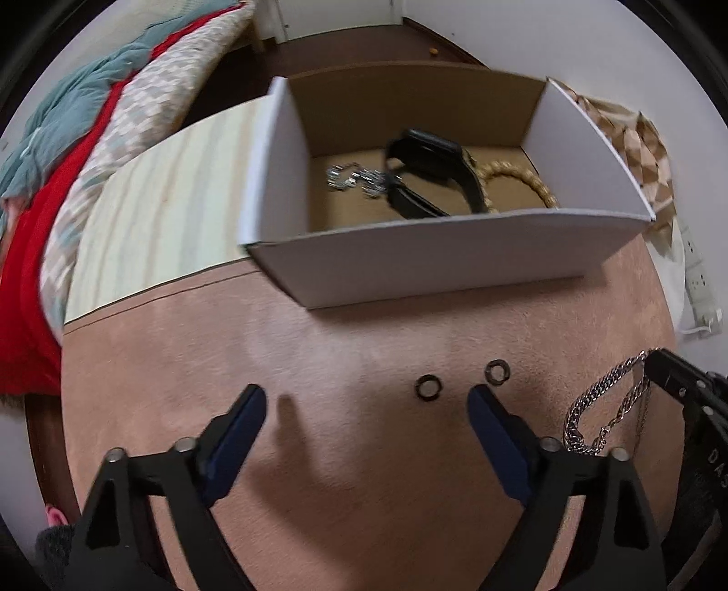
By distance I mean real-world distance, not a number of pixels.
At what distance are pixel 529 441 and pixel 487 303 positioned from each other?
0.086 metres

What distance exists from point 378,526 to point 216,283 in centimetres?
16.6

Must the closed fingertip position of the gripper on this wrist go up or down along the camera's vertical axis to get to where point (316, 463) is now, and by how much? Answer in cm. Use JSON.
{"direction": "down", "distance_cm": 4.2}

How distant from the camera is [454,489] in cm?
11.3

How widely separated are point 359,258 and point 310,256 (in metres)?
0.017

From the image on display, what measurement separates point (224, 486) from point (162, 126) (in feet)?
1.719

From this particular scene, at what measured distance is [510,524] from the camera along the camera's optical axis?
0.102m

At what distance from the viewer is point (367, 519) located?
11.1cm

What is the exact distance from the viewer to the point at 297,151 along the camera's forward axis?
142mm

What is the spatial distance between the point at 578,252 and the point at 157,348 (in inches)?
9.90

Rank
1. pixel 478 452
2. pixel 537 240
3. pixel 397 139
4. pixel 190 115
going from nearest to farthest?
pixel 537 240
pixel 478 452
pixel 397 139
pixel 190 115

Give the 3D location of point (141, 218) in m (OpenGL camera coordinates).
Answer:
(-0.204, 0.082, -0.183)

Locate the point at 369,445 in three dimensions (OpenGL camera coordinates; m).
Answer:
(0.002, -0.066, -0.123)

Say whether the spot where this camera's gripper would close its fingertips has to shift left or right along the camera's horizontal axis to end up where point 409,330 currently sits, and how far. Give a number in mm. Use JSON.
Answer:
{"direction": "right", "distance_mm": 22}

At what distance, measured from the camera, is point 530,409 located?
0.121 m

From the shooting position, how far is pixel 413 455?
12.0 centimetres

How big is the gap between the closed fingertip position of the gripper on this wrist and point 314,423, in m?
0.034

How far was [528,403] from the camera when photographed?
0.401 ft

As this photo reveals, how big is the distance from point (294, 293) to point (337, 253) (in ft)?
0.127

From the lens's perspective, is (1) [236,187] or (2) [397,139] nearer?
(2) [397,139]

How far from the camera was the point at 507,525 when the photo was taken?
0.334 feet

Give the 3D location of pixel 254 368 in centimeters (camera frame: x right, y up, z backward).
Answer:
(-6.0, -3.2, -13.8)

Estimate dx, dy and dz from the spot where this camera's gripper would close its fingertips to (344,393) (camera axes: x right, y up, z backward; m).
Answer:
(-0.010, -0.006, -0.001)

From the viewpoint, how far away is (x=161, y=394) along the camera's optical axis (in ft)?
0.446

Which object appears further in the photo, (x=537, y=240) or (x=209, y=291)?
(x=209, y=291)

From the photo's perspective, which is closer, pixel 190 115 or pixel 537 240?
pixel 537 240

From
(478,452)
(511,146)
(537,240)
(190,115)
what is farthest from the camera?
(190,115)
